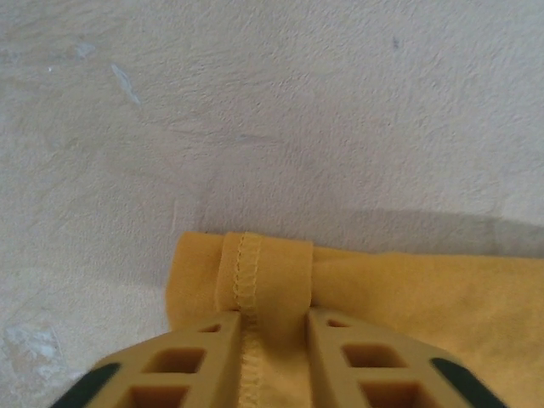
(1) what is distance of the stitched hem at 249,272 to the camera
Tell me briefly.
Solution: 9.1 cm.
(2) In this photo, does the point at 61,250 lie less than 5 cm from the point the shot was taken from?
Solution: No
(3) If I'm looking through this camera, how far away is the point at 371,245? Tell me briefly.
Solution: Maybe 9.5 cm.
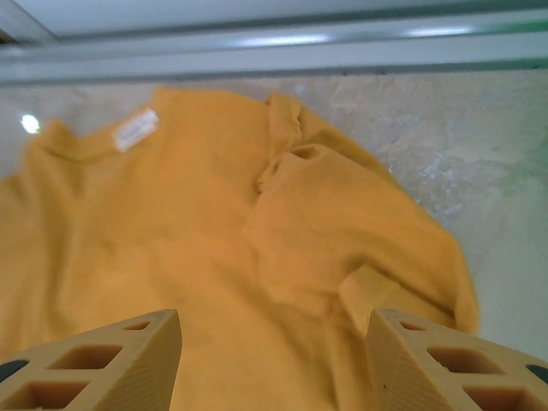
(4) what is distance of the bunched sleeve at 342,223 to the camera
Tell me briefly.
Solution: 18.3 cm.
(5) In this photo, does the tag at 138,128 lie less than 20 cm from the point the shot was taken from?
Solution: No
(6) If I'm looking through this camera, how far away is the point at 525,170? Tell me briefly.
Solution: Maybe 20.7 cm.
